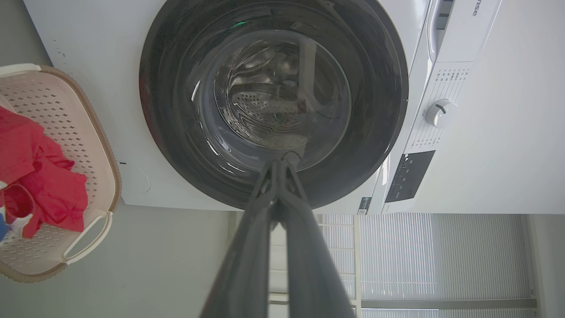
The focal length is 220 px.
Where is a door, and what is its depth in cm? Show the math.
Position in the image: (176, 133)
Opposite edges: (141, 104), (406, 104)
Apparent span = 406 - 141 = 265 px
Real span ~ 49.6 cm
Distance = focal length * real span / apparent span = 220 * 49.6 / 265 = 41.2 cm
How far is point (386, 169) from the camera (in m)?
0.515
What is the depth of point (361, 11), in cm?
32.0
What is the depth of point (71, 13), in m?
0.363
